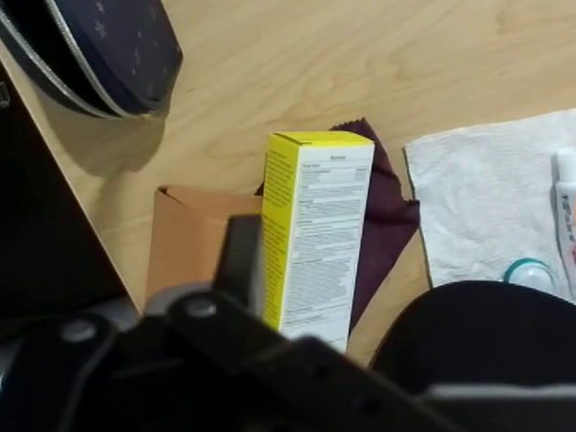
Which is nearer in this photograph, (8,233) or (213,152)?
(213,152)

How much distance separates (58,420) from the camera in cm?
9.1

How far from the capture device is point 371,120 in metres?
0.41

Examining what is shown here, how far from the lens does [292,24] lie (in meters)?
0.40

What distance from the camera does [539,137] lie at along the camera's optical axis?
41.2 centimetres

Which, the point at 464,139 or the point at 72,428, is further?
the point at 464,139

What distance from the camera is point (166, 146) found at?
0.41 m

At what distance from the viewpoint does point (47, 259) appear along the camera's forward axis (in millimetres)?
1026

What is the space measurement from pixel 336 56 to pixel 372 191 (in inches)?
3.27

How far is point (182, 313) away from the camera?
115mm

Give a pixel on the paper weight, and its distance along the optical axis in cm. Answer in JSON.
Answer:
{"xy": [189, 235], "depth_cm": 38.4}

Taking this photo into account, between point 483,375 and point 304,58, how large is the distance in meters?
0.21

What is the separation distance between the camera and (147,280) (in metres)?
0.44

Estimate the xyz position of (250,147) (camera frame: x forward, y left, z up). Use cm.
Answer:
(41.6, 2.2, 4.1)

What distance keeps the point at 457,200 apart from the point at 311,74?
0.391 feet

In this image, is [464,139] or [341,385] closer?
[341,385]

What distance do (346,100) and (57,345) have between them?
321 millimetres

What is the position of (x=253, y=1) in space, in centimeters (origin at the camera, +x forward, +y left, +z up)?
(39.2, 2.0, 12.3)
